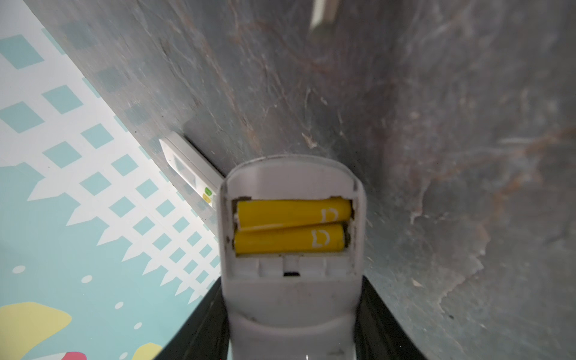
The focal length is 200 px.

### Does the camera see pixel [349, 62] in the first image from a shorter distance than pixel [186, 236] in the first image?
yes

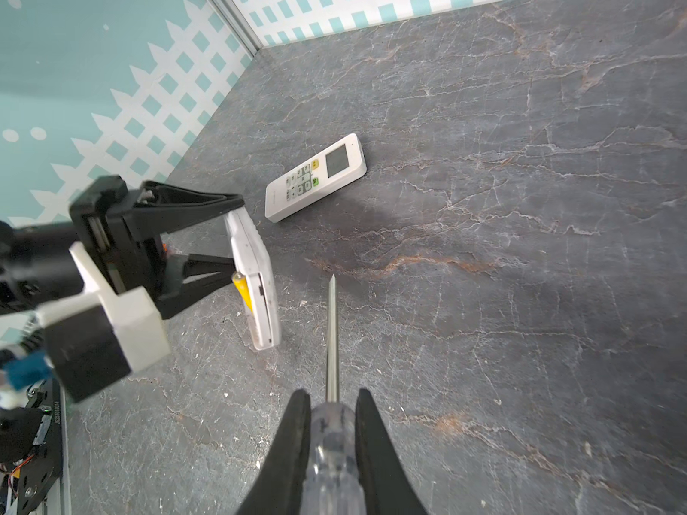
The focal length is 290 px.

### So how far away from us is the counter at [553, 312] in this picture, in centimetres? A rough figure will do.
18 cm

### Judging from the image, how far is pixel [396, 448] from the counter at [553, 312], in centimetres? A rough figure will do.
13 cm

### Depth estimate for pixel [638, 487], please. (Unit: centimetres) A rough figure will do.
14 cm

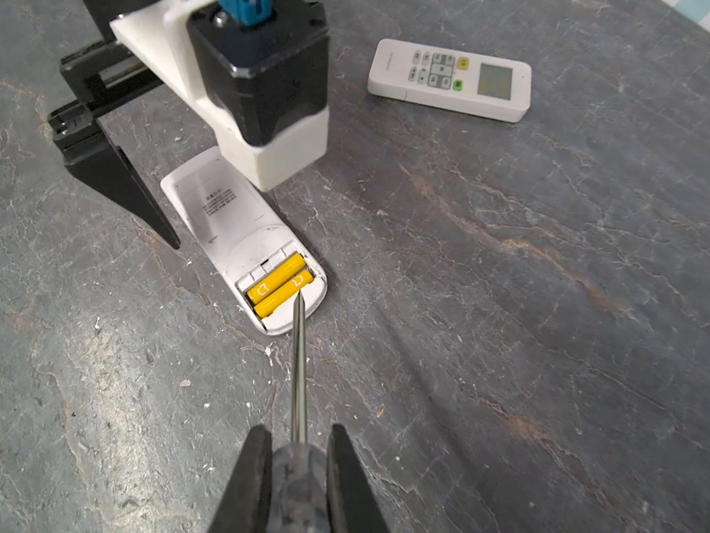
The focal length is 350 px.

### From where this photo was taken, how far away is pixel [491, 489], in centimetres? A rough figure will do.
21 cm

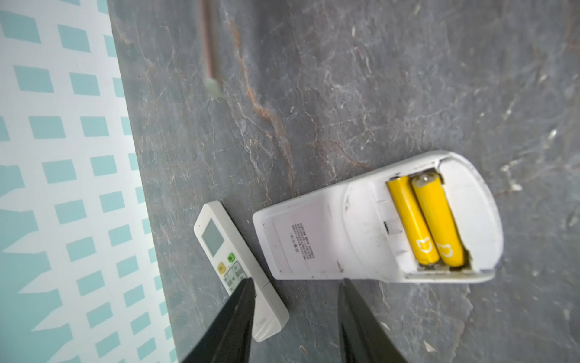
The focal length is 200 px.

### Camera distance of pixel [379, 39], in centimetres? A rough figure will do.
11 cm

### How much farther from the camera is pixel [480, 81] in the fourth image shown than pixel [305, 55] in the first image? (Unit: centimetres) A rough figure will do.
2 cm

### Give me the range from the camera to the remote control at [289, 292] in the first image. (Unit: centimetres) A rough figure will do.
8 cm

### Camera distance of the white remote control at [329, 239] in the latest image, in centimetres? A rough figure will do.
13 cm

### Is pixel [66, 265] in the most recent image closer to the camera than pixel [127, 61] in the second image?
yes

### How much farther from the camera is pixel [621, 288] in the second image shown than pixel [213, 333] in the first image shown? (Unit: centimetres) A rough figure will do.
10 cm

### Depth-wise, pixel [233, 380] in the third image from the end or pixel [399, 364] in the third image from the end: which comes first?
pixel [399, 364] in the third image from the end

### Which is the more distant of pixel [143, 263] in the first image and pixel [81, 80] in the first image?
pixel [143, 263] in the first image

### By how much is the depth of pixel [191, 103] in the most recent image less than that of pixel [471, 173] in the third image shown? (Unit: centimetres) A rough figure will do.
7 cm

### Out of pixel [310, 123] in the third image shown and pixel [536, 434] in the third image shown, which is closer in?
pixel [310, 123] in the third image shown

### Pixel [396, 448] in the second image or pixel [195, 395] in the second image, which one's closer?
pixel [396, 448] in the second image

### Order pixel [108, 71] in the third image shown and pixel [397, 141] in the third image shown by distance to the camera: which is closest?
pixel [108, 71] in the third image shown

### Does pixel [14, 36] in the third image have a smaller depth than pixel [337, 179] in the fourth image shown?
no

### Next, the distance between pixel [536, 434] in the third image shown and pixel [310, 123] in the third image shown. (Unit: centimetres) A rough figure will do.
21 cm

